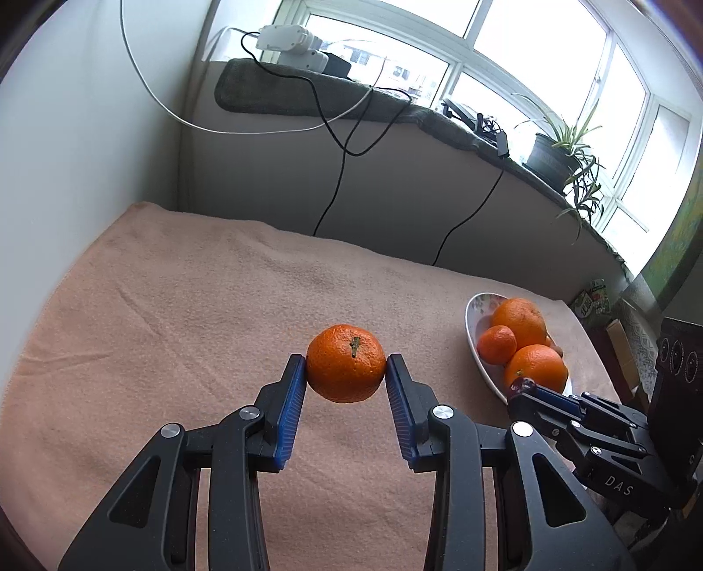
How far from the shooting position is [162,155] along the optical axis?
0.286 metres

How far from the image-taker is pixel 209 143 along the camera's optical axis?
33.7cm

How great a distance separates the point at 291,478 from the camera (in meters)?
0.129

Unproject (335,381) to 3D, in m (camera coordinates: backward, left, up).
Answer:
(-0.105, 0.004, -0.036)

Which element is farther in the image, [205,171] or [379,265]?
[205,171]

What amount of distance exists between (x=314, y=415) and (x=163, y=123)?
39.7 cm

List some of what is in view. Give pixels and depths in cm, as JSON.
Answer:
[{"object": "potted plant", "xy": [556, 154], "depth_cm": 42.4}, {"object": "mandarin", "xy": [346, 363], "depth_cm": 10.5}, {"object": "desk", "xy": [175, 308], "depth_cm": 18.5}]

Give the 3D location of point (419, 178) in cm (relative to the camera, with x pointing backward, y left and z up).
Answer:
(-40.7, -12.1, 18.7)

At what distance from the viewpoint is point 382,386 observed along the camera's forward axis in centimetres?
20.0

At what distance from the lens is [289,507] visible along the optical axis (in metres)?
0.114

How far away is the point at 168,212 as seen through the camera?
0.858ft

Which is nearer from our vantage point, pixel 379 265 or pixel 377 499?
pixel 377 499

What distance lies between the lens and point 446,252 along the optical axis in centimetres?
51.0

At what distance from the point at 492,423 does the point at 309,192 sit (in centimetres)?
39.7

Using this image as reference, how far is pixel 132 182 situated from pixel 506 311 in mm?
459

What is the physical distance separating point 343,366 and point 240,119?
1.282ft

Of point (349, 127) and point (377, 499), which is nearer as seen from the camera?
point (377, 499)

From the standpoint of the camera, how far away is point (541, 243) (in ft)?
1.728
